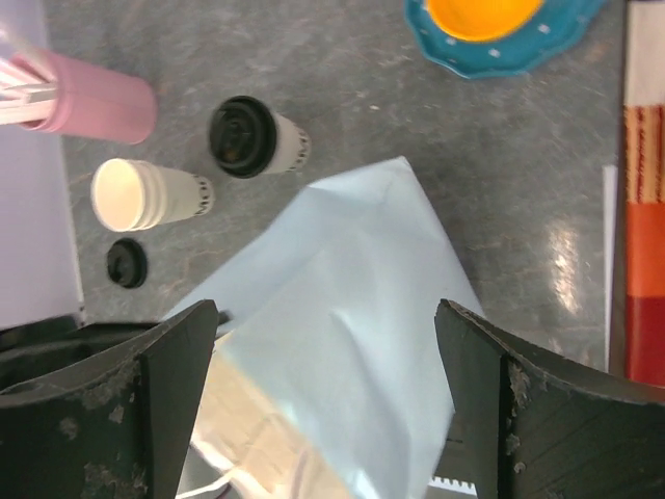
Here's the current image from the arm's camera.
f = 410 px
Pick the farther one: the point at <165, 66> or the point at <574, 131>.
The point at <165, 66>

Along the camera's depth axis, how much farther is the point at <217, 17> than the point at <420, 343>?
28 centimetres

I want to know how far the point at <464, 478> is from the camera.
50 centimetres

Identify whichever of the point at <316, 226> and the point at <188, 273> lies farther from the camera.
The point at <188, 273>

Can you measure the point at <316, 226> to the point at <217, 17>?
43 centimetres

Determine the distance from the point at <420, 343> to the point at <464, 478>.
31 centimetres

How much is the distance from the point at <165, 66> to the point at <188, 273>?
33 centimetres

